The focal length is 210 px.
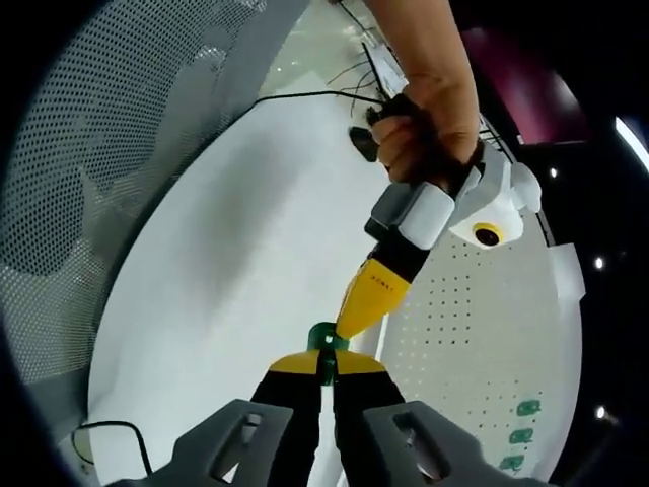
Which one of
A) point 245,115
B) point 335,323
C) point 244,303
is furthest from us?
point 245,115

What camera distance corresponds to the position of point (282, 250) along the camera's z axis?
0.812 feet

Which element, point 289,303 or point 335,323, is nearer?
point 335,323

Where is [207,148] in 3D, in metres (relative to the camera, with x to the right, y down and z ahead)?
(-0.126, -0.107, 0.181)

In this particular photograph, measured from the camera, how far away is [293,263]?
0.26 m

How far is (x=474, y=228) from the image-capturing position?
140 mm

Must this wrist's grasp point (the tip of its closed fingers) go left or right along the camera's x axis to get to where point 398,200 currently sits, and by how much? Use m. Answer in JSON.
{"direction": "right", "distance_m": 0.031}

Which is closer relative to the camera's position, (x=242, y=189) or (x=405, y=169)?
(x=405, y=169)

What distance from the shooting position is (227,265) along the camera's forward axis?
0.19 meters

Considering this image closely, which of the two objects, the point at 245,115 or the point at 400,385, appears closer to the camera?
the point at 245,115

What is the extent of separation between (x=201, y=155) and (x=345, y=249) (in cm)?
25.3

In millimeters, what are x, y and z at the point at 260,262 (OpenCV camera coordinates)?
(-72, 12, 222)

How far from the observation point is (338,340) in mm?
117

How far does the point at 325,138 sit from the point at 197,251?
29.5 centimetres

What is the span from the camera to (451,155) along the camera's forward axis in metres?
0.11

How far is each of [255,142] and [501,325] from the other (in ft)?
1.55

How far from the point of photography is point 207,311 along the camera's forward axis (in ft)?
0.55

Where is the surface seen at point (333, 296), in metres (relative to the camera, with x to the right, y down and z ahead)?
(0.008, 0.067, 0.310)

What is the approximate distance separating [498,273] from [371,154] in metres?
0.38

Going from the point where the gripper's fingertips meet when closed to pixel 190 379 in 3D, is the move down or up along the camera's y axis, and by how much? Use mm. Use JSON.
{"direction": "down", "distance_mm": 60}

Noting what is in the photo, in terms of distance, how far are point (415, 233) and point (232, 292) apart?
0.560 feet

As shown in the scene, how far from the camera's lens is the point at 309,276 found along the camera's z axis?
10.93 inches

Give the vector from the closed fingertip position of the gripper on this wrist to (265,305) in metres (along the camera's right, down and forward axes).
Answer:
(-0.078, 0.004, 0.091)

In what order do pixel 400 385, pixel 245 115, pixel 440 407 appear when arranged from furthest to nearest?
pixel 400 385
pixel 440 407
pixel 245 115

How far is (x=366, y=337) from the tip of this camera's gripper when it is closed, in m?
0.27

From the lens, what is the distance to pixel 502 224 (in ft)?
0.39

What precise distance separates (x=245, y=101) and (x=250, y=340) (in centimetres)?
28.4
